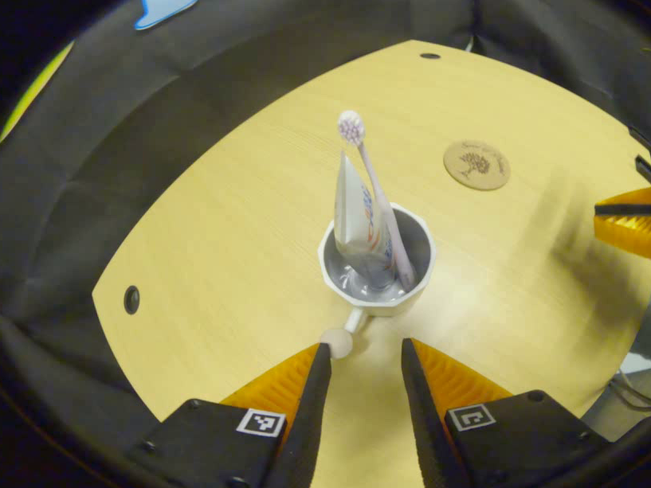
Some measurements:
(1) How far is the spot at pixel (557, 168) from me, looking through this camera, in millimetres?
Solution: Close to 248 millimetres.
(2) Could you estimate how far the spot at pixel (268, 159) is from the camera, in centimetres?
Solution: Approximately 38.6 centimetres.
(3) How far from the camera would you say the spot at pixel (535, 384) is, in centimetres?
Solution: 16.8 centimetres or so.
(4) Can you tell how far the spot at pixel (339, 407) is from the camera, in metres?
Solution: I'd estimate 0.226 metres.
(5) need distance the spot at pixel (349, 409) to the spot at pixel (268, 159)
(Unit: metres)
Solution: roughly 0.410 metres
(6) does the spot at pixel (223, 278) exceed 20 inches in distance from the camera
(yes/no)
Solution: no
